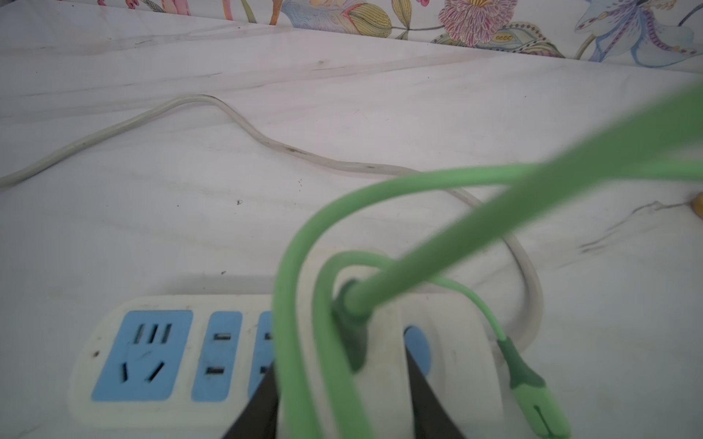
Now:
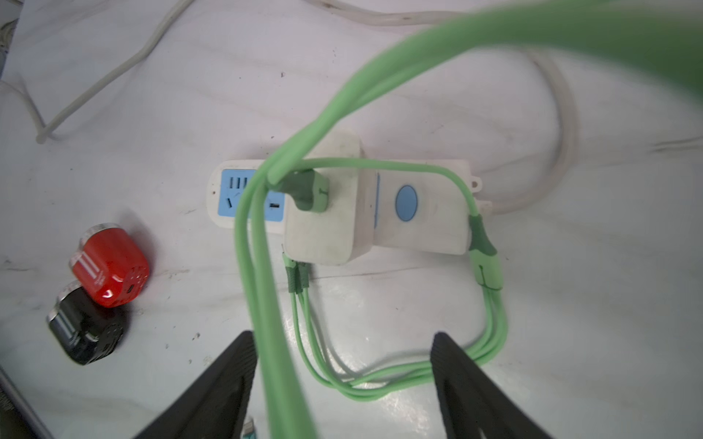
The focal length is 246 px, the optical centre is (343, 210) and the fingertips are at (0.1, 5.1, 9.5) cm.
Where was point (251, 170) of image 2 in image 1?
[184, 311]
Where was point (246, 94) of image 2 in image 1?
[181, 221]
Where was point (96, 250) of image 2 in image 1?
out of view
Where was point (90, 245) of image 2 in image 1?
out of view
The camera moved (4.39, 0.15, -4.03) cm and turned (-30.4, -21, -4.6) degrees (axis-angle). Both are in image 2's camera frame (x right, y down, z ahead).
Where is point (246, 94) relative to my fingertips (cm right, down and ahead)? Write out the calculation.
Same point in image 1: (181, 221)
Lens distortion: small
With the camera's turn undone = (181, 221) rotated by (30.4, 21, 4.6) degrees = (283, 78)
Parallax in x = 283 - 246 = 37 px
Pixels from centre = 283 - 343 = -60 px
Depth = (focal length * move right - pixels from centre * move ahead) / parallax = (246 * 4.39 - (-60) * (-4.03)) / 37 = (1079.94 - 241.8) / 37 = 838.14 / 37 = 22.7 cm
Right of the camera ~ -8.9 cm
Down from the camera ~ -9.9 cm
Offset = (right, down, depth) - fingertips = (-8.9, -9.9, 22.7) - (0.1, 5.1, 9.5) = (-9.0, -15.0, 13.2) cm
Between the fingers? no
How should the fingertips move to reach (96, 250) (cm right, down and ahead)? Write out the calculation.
Same point in image 1: out of view, so can't triangulate
Estimated depth ~ 22.2 cm
Right of the camera ~ -22.3 cm
Down from the camera ~ 3.4 cm
Offset = (right, down, depth) - fingertips = (-22.3, 3.4, 22.2) - (0.1, 5.1, 9.5) = (-22.4, -1.7, 12.7) cm
Between the fingers? no
